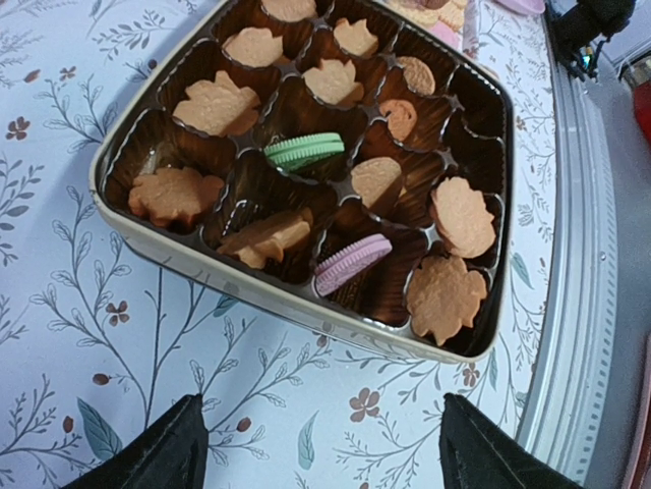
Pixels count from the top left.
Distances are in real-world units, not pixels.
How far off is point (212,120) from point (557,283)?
287 millimetres
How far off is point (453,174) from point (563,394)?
223 millimetres
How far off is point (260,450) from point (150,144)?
150 millimetres
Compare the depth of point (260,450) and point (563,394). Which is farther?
point (563,394)
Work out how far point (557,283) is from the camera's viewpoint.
249 millimetres
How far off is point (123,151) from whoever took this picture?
114 millimetres
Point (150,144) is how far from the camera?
130 millimetres
